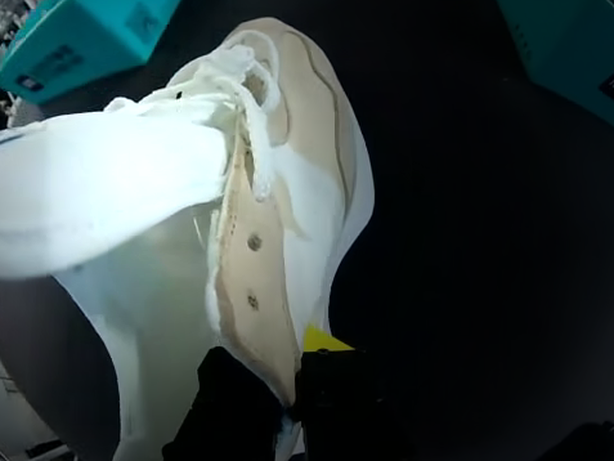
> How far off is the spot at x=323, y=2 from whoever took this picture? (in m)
approx. 0.204 m
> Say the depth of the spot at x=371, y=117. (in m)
approx. 0.187 m
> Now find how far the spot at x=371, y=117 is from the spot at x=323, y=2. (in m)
approx. 0.152 m
